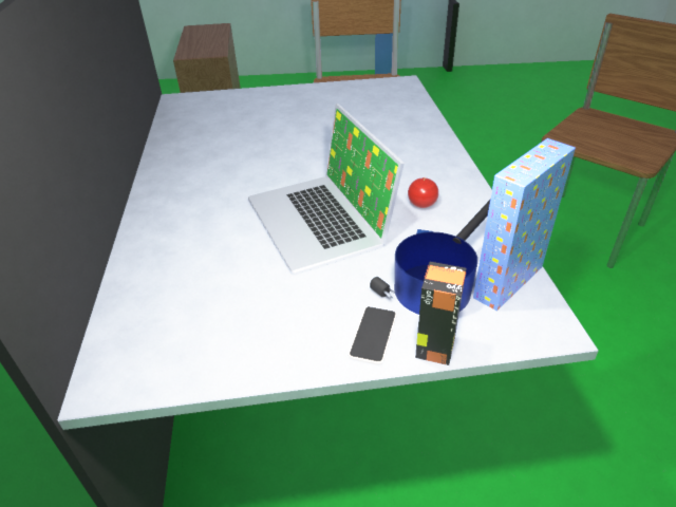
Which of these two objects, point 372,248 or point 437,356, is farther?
point 372,248

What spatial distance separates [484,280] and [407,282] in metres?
0.160

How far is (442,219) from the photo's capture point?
135.3 cm

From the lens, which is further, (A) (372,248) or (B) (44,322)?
(A) (372,248)

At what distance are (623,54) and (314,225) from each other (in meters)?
1.625

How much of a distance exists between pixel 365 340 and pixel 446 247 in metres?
0.292

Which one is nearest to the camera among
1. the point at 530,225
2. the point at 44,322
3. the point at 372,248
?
the point at 44,322

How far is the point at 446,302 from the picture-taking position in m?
0.895

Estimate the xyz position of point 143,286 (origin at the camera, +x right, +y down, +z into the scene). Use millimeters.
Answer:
(-433, 74, 1189)

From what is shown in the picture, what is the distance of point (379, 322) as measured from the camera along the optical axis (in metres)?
1.070

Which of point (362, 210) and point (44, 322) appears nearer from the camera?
point (44, 322)

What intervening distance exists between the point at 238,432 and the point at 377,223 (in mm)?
843

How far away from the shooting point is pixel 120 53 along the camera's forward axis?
5.086ft

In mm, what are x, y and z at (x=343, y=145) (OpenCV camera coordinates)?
(16, -280, 1378)

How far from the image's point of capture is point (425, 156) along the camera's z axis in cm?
160.4

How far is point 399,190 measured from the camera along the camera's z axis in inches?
57.57

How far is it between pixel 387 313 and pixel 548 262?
1395 millimetres

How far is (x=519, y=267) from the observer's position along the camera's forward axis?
1.076m

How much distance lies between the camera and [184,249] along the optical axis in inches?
50.69

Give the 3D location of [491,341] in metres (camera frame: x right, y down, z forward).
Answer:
(0.300, 0.172, 1.033)

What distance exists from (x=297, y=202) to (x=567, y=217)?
1602mm

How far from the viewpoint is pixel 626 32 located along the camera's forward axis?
6.821 ft

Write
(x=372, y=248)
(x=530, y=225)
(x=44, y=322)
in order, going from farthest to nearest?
(x=372, y=248), (x=530, y=225), (x=44, y=322)
